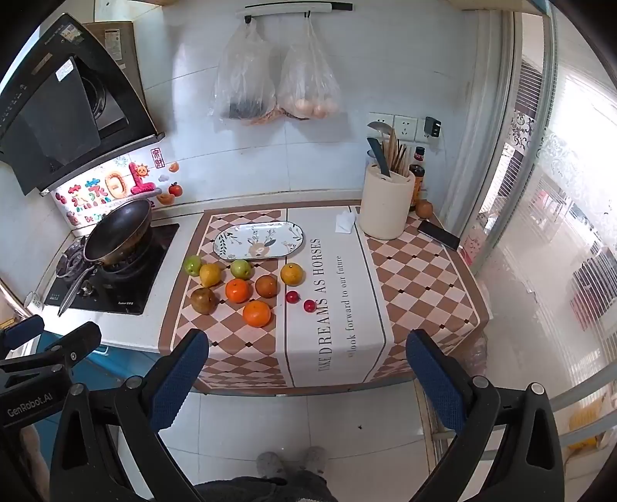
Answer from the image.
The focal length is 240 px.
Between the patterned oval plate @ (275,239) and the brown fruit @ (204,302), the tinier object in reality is the brown fruit.
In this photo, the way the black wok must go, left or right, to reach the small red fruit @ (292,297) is right.
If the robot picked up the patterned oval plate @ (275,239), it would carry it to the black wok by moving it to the left in the frame.
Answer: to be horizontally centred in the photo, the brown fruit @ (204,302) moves right.
